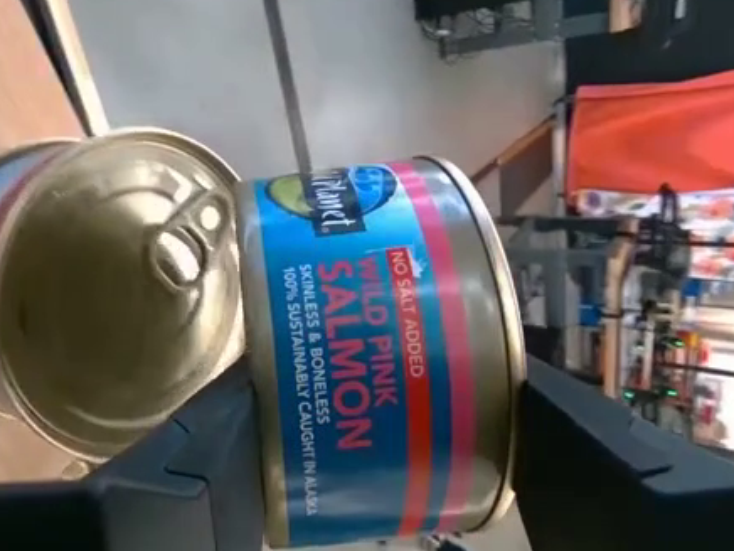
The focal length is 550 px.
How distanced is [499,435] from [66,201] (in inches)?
4.01

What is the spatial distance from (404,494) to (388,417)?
0.014 m

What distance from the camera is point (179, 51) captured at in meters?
1.402

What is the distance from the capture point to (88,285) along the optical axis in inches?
4.85

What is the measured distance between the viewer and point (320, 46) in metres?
1.887

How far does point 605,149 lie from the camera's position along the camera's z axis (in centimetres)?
398.8

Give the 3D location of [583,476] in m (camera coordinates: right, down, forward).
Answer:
(0.028, 0.026, 0.072)

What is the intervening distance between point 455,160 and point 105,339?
115.53 inches

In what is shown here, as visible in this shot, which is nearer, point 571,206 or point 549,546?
point 549,546

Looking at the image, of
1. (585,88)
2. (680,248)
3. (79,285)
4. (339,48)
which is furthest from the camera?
(585,88)

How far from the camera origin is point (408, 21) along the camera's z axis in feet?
7.826

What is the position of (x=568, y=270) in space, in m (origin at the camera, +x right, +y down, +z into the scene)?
(1.142, -0.029, 3.179)

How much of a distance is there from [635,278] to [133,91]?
285.4 cm

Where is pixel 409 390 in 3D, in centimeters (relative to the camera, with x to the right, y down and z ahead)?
(0.7, 1.8, 8.7)

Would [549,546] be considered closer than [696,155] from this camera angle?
Yes

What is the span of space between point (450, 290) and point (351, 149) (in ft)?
6.770

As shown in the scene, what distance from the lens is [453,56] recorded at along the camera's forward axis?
271.7 centimetres

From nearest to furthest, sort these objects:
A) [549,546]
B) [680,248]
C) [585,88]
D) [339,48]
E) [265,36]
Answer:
[549,546]
[265,36]
[339,48]
[680,248]
[585,88]

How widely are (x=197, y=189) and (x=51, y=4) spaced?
274mm

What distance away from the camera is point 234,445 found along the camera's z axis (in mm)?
68

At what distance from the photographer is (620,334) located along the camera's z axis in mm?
2937

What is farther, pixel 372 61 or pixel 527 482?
pixel 372 61

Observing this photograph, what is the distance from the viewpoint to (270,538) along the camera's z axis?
9.0cm
